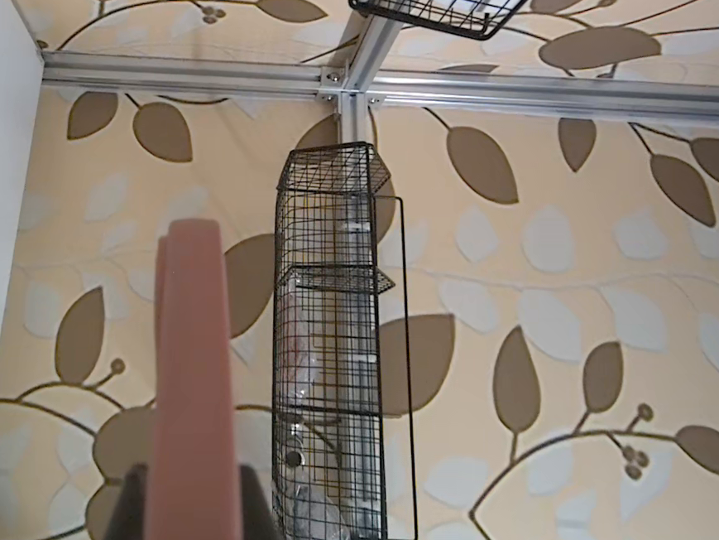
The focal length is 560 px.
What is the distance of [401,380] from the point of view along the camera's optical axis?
0.70 metres

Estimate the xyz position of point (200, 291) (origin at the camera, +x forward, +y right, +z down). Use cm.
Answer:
(9.0, -2.7, 0.3)

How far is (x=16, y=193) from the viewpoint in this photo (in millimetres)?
539

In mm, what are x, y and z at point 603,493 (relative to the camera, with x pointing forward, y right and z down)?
(753, 245, 219)

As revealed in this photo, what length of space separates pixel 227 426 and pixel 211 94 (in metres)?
0.71

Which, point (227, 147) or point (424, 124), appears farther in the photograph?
point (424, 124)

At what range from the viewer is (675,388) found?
80.2cm

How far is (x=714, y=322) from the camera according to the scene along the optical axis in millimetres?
834

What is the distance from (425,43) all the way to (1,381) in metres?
0.64

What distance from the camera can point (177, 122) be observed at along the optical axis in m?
0.70

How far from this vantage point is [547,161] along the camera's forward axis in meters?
0.82

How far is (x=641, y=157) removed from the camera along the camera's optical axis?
0.86m

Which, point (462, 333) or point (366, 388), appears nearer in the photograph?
point (366, 388)

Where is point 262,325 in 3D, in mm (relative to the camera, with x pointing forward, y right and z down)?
(684, -121, 63)

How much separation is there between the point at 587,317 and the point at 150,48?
0.62m

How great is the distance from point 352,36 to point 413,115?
0.15 m

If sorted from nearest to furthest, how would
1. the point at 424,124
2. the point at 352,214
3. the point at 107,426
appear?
the point at 107,426
the point at 352,214
the point at 424,124

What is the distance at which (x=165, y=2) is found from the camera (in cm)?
56.5

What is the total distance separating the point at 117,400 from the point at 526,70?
647 millimetres

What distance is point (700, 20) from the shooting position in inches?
27.82

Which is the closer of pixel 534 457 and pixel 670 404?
pixel 534 457

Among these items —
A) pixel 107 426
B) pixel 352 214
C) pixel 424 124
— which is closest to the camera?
pixel 107 426

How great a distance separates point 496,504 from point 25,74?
0.69 m
